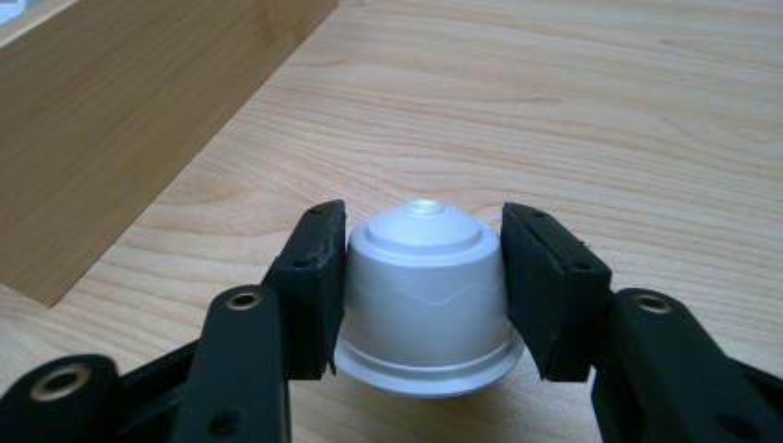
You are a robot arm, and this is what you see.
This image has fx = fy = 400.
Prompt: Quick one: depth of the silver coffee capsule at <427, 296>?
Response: Its depth is about 3.0 in.

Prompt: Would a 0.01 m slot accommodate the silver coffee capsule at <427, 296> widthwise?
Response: Nope

